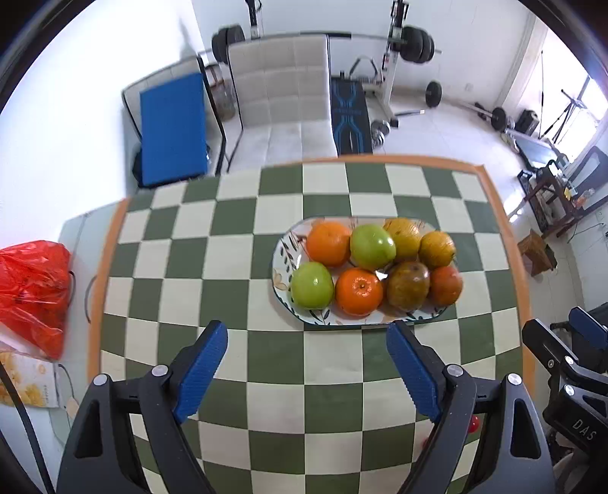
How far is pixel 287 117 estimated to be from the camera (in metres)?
0.89

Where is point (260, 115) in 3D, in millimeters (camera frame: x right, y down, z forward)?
(-199, -625, 870)

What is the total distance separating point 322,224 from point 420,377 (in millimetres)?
253

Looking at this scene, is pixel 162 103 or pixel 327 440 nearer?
pixel 327 440

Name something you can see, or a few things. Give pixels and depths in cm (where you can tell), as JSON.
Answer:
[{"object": "oval patterned plate", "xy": [283, 262], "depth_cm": 32.6}, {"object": "brownish fruit", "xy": [408, 285], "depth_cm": 25.8}, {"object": "blue mat", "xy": [170, 128], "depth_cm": 69.3}, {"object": "printed packet", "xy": [26, 384]}, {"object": "red plastic bag", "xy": [32, 292]}, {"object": "padded white chair", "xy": [280, 95], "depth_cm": 79.3}]

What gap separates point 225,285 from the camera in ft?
1.11

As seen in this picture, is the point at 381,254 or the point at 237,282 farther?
the point at 237,282

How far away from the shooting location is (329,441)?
247 mm

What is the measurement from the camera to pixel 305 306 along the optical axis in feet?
0.91

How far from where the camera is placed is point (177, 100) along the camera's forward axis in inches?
25.29

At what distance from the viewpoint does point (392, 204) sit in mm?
378

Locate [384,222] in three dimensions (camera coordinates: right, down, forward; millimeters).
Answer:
(120, -54, 338)

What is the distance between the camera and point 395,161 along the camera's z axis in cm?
42.0

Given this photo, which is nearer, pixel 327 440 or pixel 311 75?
pixel 327 440

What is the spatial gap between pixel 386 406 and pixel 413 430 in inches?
2.59

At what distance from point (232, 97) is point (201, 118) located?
3.935ft

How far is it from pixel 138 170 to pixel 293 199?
888mm

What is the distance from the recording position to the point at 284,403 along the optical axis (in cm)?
27.2
